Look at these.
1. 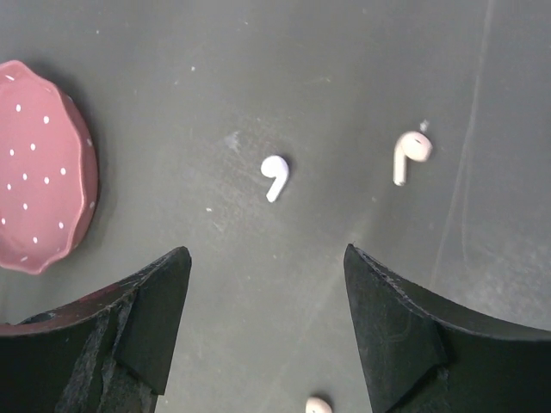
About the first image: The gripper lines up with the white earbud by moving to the right.
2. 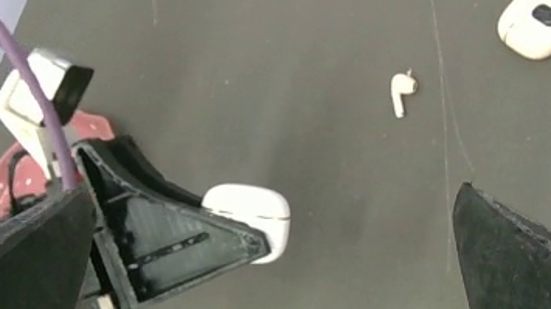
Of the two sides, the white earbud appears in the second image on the right.
